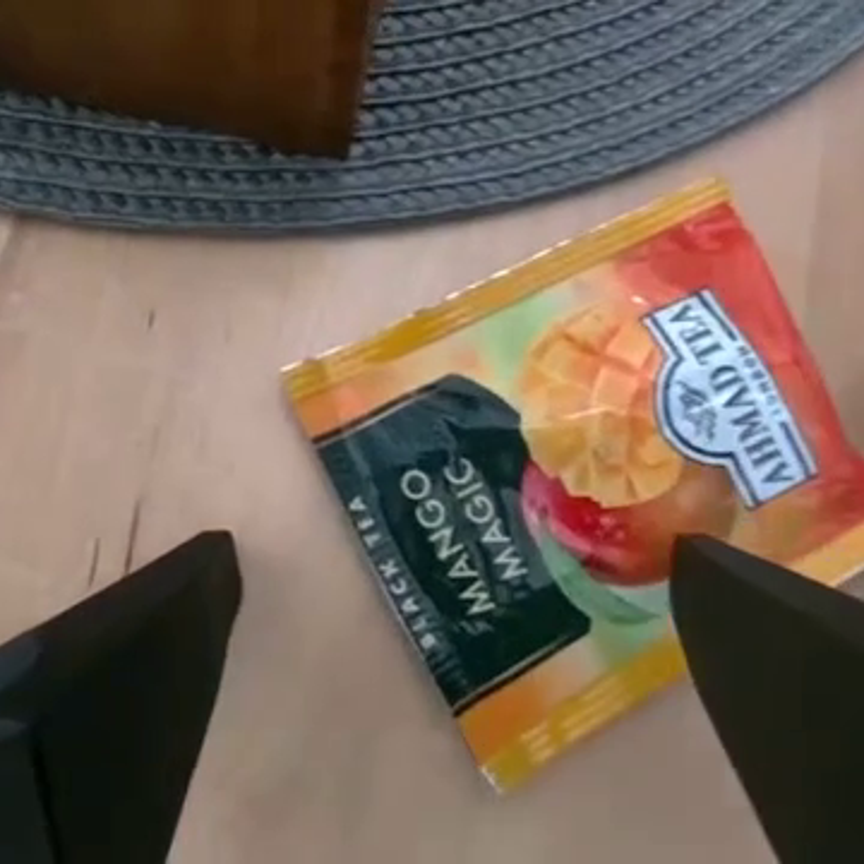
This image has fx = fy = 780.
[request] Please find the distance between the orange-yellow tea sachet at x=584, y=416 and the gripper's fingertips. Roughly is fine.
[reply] About 28 mm.
